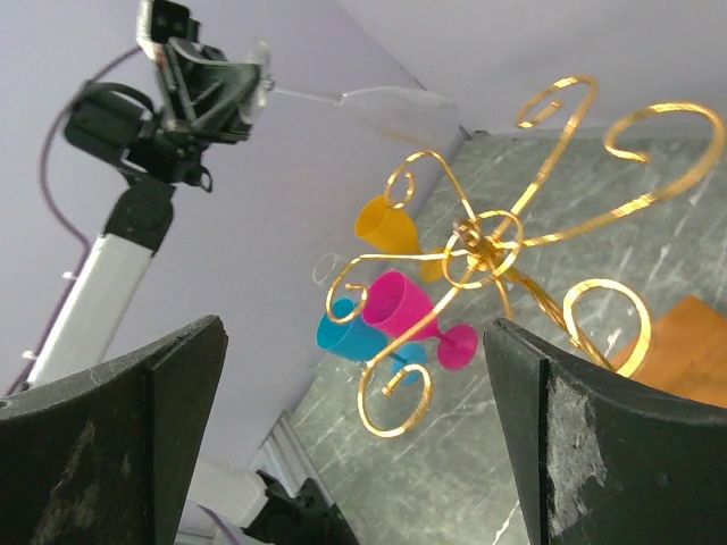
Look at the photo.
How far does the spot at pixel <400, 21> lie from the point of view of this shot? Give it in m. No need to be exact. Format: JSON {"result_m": 0.75}
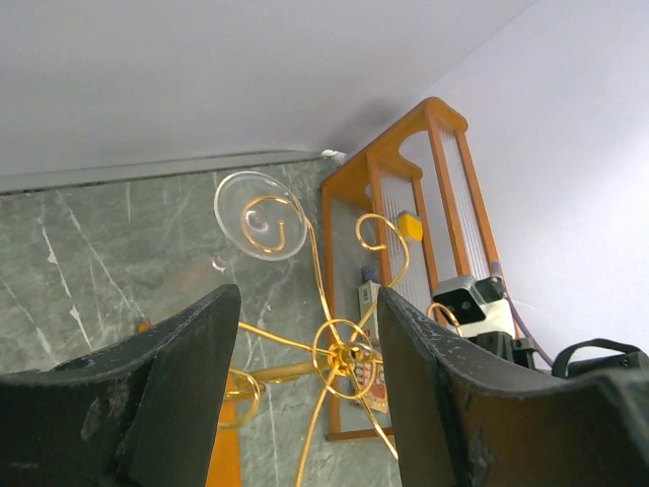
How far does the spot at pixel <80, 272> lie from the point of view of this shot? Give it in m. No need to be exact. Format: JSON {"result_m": 0.49}
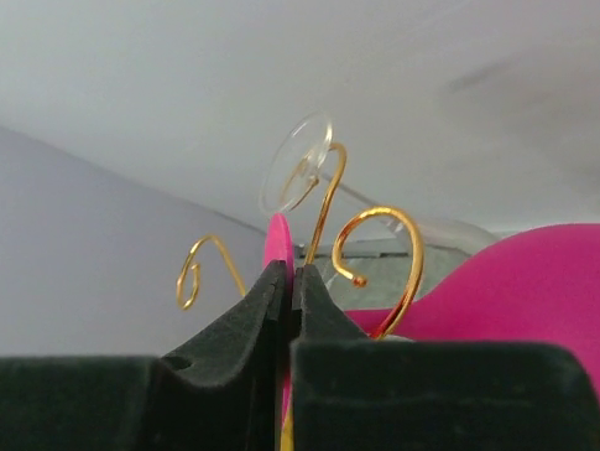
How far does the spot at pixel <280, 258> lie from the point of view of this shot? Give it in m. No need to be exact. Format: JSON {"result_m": 0.15}
